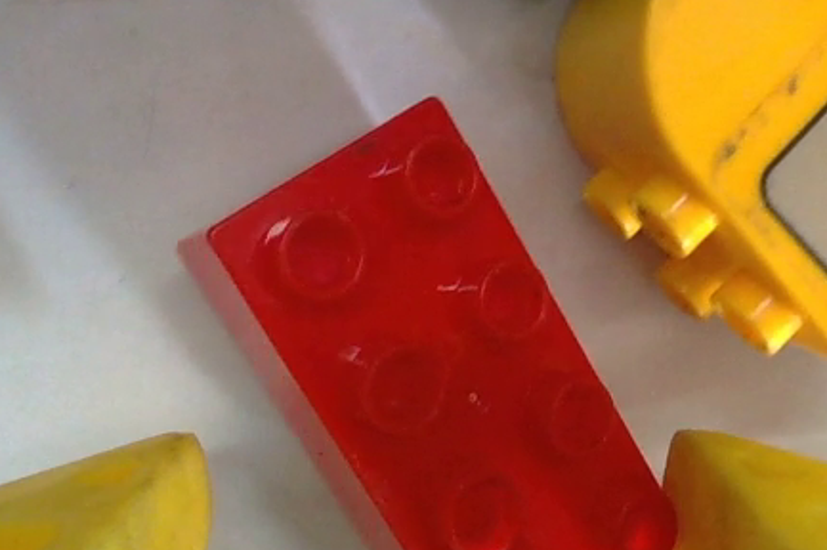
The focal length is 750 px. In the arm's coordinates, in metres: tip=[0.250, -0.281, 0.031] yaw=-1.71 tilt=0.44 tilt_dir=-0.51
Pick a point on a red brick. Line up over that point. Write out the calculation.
Red brick: pixel (442, 365)
Going straight down, the gripper lands at: (435, 471)
Offset right in the image: about 0.000 m
Offset up in the image: about 0.015 m
Image right, in the arm's axes = (cos(yaw), sin(yaw)) = (cos(-1.71), sin(-1.71)) = (-0.139, -0.990)
Image up, in the arm's axes = (-sin(yaw), cos(yaw)) = (0.990, -0.139)
Move = offset right * image right + offset up * image up = 0.000 * (-0.139, -0.990) + 0.015 * (0.990, -0.139) = (0.015, -0.002) m
Target = tip + move = (0.250, -0.281) + (0.015, -0.002) = (0.265, -0.283) m
Length of the move = sqrt(0.015^2 + (-0.002)^2) = 0.015 m
Lined up to begin with (within 0.02 m)? 0.015 < 0.02, so yes
